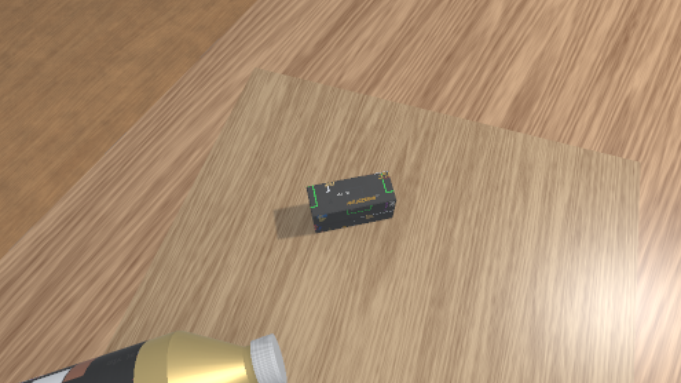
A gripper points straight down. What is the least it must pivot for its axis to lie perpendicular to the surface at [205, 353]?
Around 46 degrees.
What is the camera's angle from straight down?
Around 27 degrees.
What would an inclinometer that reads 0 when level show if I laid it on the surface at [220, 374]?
Around 33 degrees.
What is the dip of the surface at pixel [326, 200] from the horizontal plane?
Around 0 degrees.
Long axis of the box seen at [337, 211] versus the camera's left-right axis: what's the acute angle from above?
Around 12 degrees.
